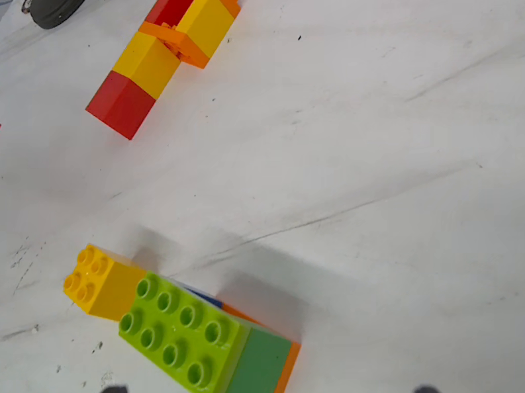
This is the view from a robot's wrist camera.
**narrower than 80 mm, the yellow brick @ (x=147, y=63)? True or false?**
True

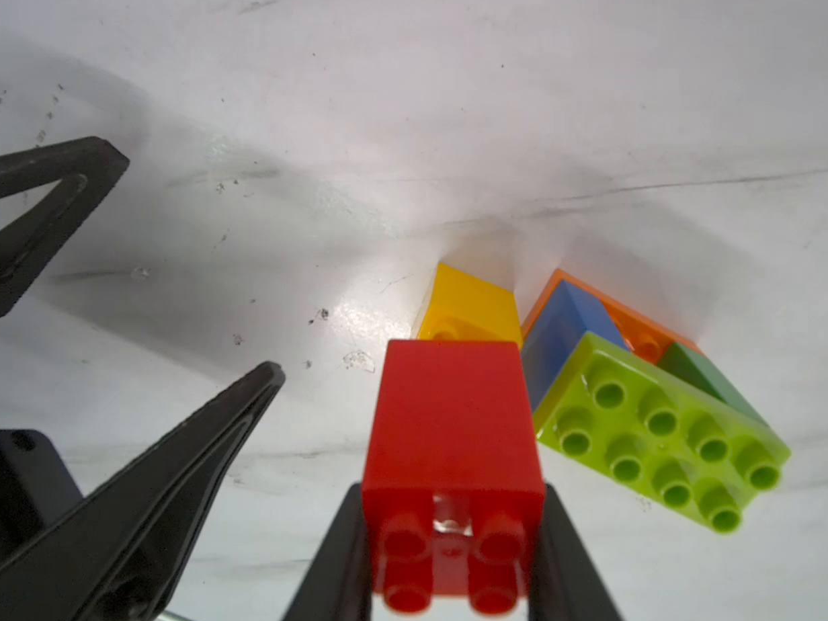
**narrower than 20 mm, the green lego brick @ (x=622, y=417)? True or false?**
False

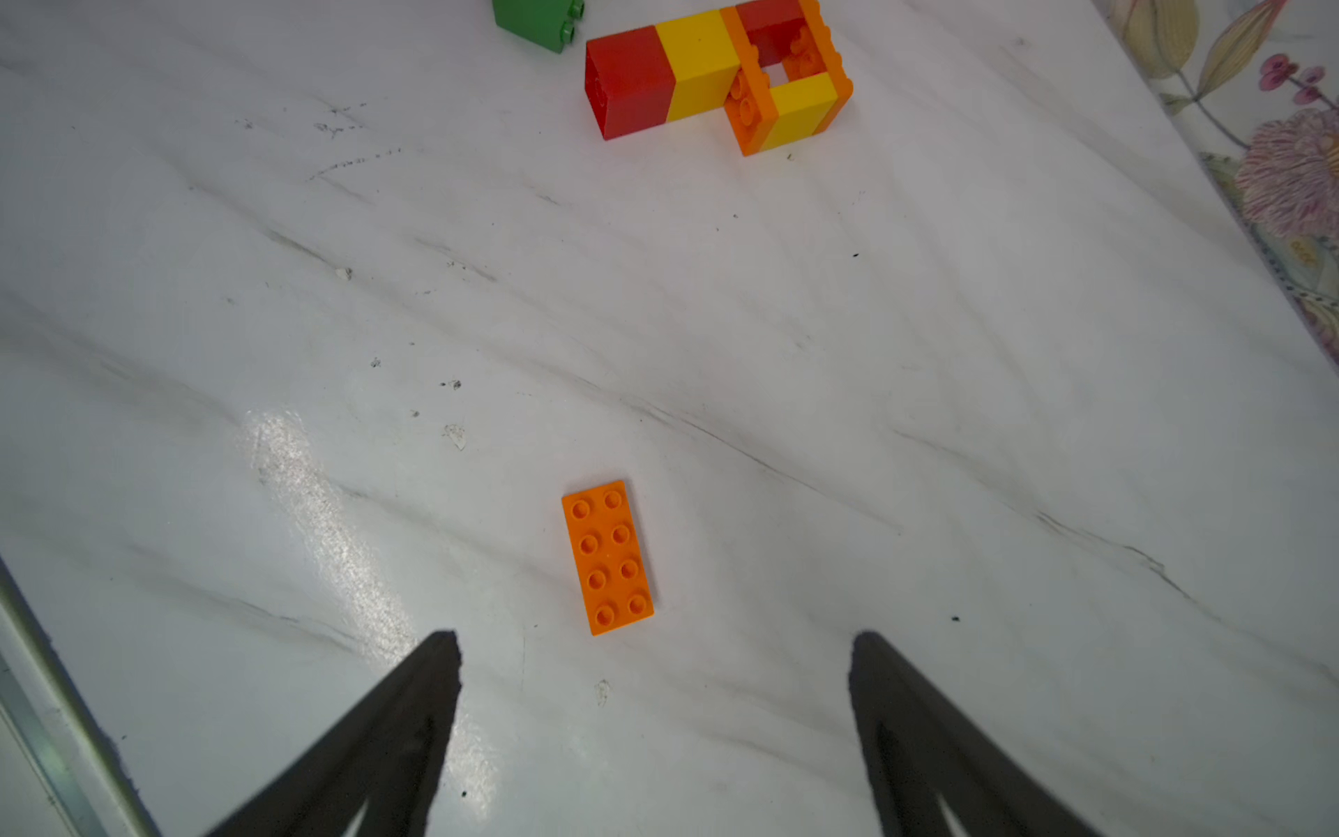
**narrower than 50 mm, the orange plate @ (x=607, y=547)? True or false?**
True

